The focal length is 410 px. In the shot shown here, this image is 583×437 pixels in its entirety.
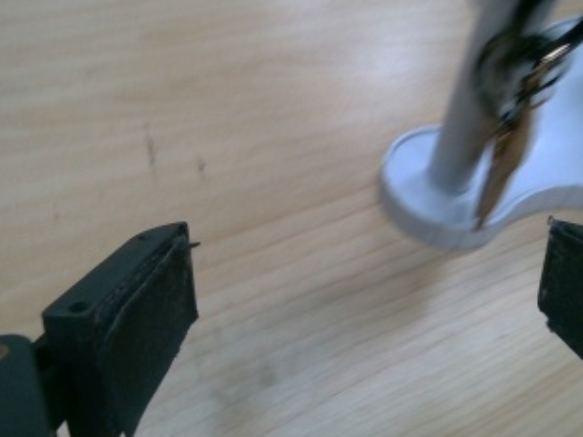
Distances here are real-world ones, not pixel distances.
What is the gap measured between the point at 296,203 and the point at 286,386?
0.254 ft

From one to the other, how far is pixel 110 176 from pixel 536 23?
0.174 metres

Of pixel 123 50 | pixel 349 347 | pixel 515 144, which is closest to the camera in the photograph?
pixel 515 144

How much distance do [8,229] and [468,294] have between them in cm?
18.8

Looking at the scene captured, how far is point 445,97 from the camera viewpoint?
0.728ft

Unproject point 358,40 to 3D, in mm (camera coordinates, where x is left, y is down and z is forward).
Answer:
(-42, -111, 253)

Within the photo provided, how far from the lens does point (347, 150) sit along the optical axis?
0.201 meters

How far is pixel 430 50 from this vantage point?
24.8cm

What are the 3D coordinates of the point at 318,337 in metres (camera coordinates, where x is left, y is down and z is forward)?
(-0.010, 0.043, 0.148)

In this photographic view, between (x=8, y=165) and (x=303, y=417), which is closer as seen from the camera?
(x=303, y=417)

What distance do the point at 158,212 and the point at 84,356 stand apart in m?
0.122

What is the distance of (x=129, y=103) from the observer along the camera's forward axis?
0.221 meters

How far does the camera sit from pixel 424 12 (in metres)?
0.272

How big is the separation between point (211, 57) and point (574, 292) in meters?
0.223

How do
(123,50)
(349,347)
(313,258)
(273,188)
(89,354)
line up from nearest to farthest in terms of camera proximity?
(89,354)
(349,347)
(313,258)
(273,188)
(123,50)

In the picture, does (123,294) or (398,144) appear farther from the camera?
(398,144)

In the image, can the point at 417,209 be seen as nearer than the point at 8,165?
Yes

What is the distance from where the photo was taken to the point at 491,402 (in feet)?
0.440

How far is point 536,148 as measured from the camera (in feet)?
0.598

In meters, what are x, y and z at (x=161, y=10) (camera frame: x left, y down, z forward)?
(0.084, -0.137, 0.275)

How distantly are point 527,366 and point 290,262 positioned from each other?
0.312 feet

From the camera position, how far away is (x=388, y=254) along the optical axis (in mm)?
167

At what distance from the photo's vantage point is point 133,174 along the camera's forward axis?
19.2cm
